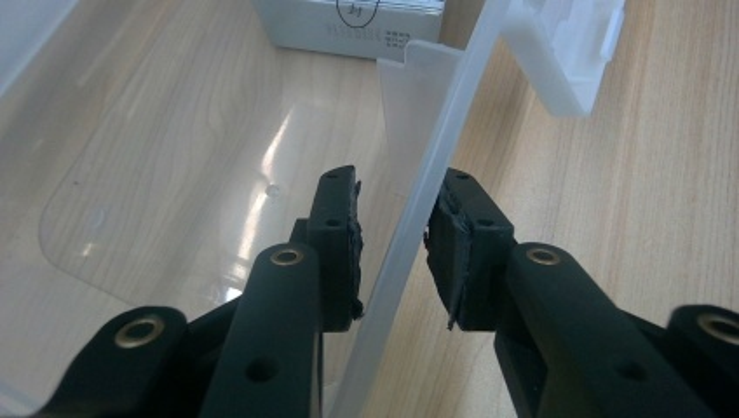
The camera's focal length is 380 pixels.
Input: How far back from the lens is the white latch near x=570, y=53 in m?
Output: 0.122
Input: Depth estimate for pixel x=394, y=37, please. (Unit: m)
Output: 0.176
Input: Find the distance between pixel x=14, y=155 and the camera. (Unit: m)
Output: 0.198
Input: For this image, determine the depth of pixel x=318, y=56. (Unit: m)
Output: 0.199
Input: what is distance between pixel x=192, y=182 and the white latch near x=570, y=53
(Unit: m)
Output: 0.168
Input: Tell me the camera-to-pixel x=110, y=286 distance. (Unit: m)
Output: 0.173
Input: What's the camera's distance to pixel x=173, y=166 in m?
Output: 0.188
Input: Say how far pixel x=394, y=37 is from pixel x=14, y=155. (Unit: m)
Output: 0.206
